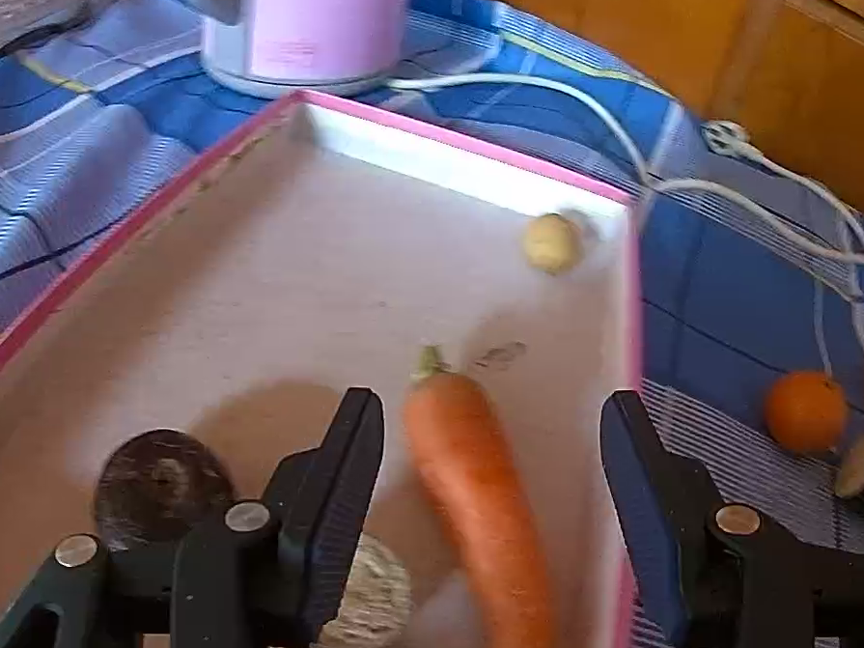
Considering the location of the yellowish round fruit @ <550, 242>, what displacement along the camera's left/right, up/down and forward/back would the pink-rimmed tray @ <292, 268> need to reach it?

right: 0.109 m; up: 0.011 m; forward: 0.040 m

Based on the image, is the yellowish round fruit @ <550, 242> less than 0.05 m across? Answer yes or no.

yes

